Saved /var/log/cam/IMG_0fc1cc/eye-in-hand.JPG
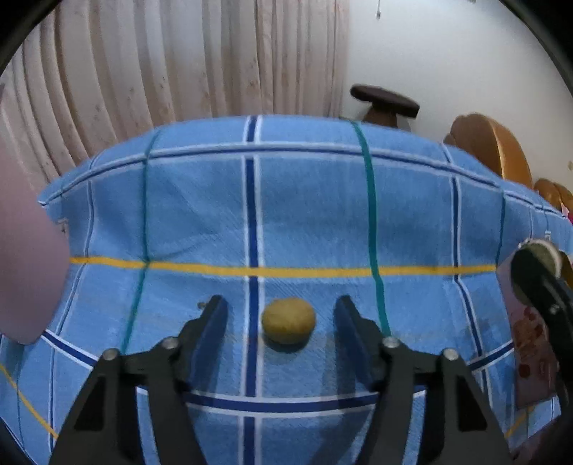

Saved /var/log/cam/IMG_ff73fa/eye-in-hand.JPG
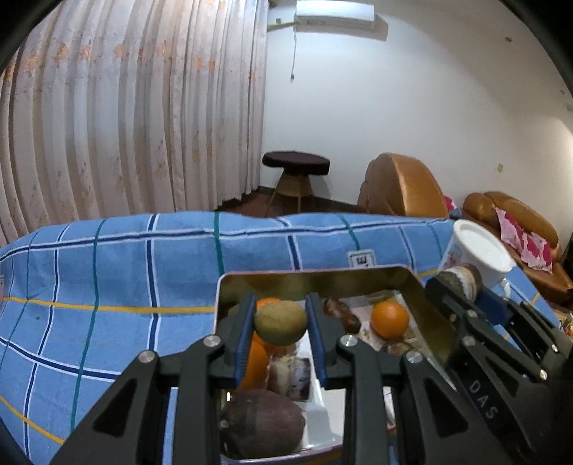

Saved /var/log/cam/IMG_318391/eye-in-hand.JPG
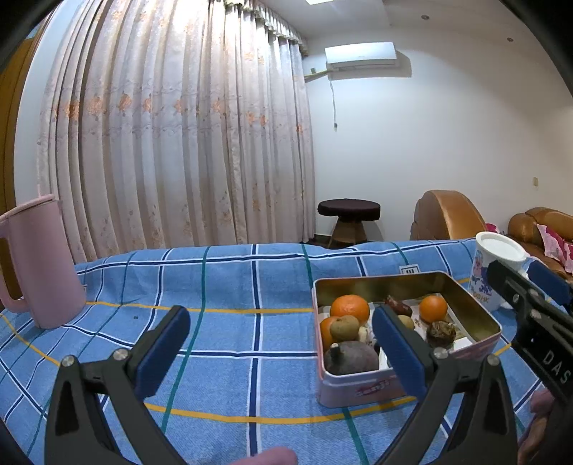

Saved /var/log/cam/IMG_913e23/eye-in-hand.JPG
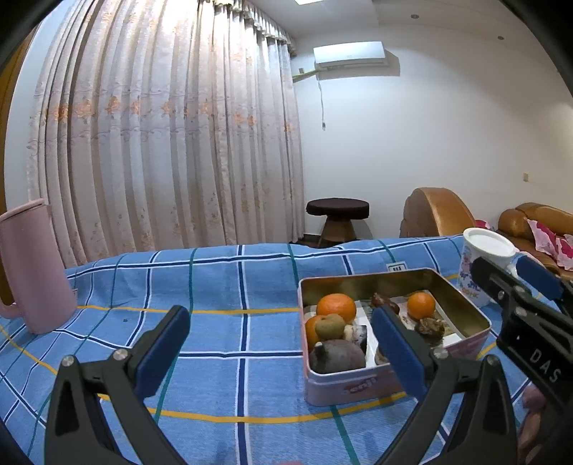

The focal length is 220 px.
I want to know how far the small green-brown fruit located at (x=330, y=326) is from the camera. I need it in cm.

18.2 centimetres

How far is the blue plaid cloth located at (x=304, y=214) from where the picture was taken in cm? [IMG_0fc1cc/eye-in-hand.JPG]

13.5 centimetres

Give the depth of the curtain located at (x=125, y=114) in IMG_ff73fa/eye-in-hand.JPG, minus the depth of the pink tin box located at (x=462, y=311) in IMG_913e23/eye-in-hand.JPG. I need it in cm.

56.9 centimetres

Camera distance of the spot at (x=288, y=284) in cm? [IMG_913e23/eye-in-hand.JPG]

30.0 centimetres

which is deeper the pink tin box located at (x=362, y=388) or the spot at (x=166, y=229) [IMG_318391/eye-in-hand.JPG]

the spot at (x=166, y=229)

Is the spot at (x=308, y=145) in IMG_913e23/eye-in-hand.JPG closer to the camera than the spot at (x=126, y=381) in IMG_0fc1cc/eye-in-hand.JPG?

nope

